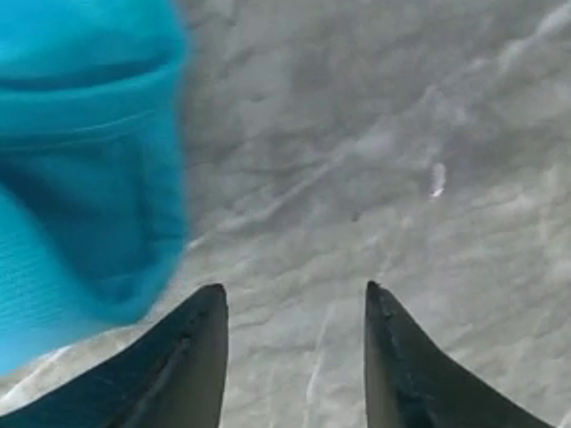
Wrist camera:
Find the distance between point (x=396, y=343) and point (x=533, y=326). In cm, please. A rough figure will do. 11 centimeters
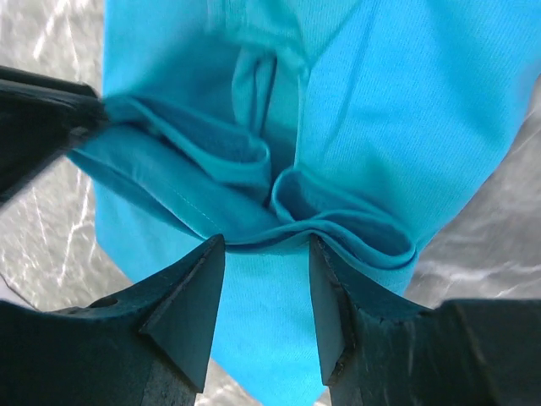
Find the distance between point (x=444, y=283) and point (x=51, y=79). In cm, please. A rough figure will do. 20 centimeters
